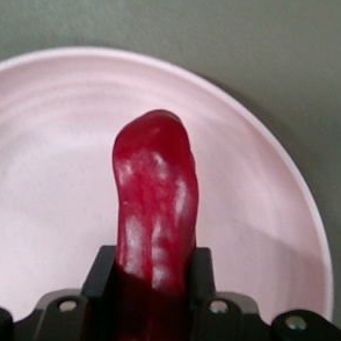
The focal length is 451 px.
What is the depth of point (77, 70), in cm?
18.5
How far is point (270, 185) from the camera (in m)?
0.18
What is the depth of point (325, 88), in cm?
19.3
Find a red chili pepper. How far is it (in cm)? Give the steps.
Pixel: (153, 209)
Edge pixels: (117, 251), (192, 254)
Span in the image = √((192 - 117)² + (254 - 251)²) = 75 px
Actual span ≈ 2.2 cm
Distance from the camera = focal length · actual span / span in the image = 451 · 2.2 / 75 = 13.2 cm
